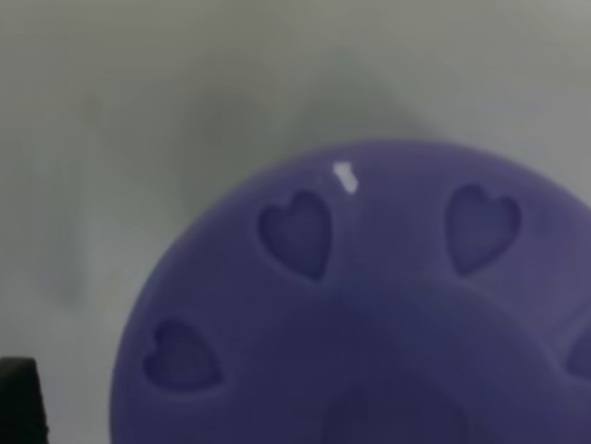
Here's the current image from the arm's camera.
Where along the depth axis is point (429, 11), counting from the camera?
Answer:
approx. 11.8 centimeters
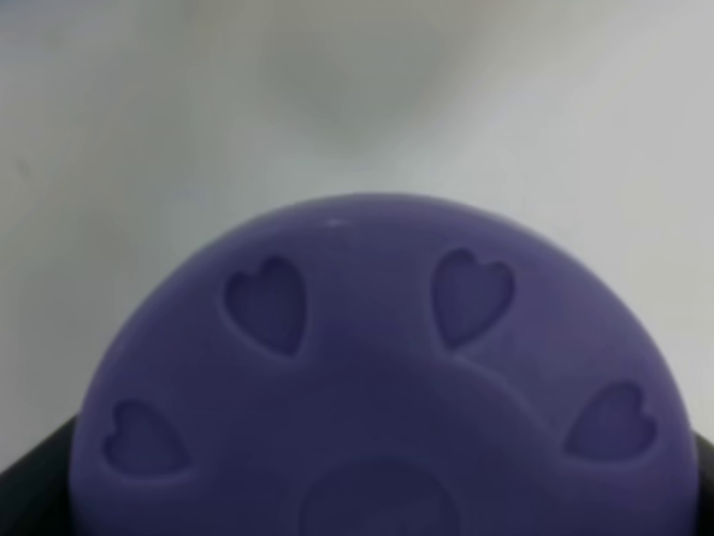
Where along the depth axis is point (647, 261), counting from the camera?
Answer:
approx. 22.8 centimeters
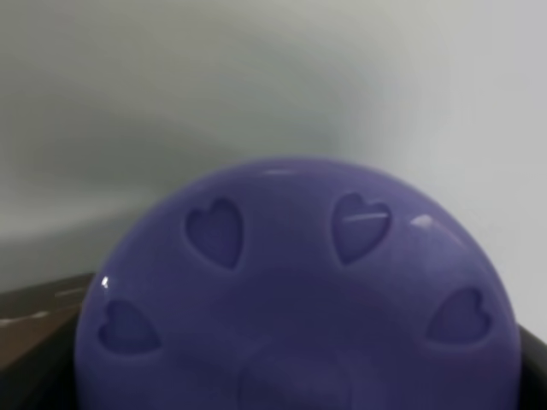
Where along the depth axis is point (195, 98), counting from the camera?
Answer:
approx. 15.6 centimeters
